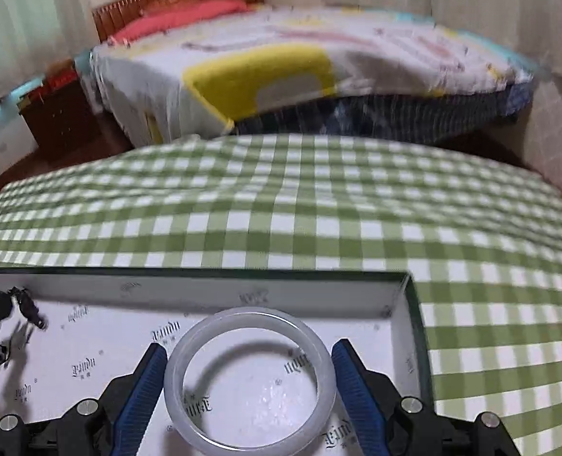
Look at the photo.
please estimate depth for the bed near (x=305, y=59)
~37.3 cm
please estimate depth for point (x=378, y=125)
~50.5 cm
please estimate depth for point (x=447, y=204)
~24.7 cm
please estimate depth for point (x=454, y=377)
~12.3 cm
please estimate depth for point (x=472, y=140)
~83.3 cm
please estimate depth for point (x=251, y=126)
~38.2 cm
